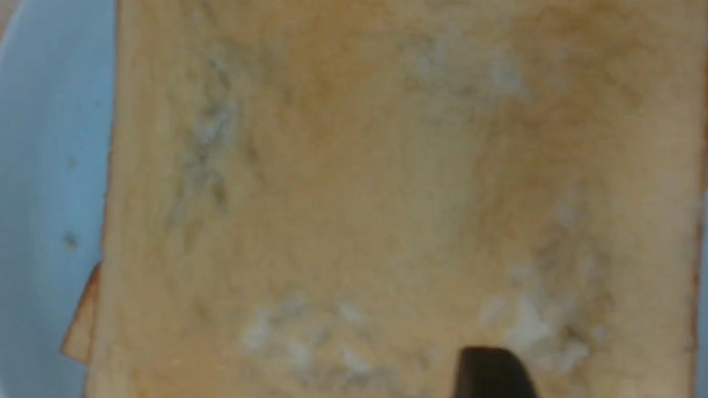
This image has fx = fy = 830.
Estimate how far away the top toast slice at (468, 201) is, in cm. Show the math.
Actual size ≈ 11.3 cm
Opposite edges: (110, 154), (700, 233)
Size in the image = √((700 − 110)² + (233 − 154)²) = 595 px
Depth = focal length × actual size / size in the image = 830 × 11.3 / 595 = 15.8 cm
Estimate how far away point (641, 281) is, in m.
0.147
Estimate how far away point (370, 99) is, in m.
0.161
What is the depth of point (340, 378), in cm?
16.1
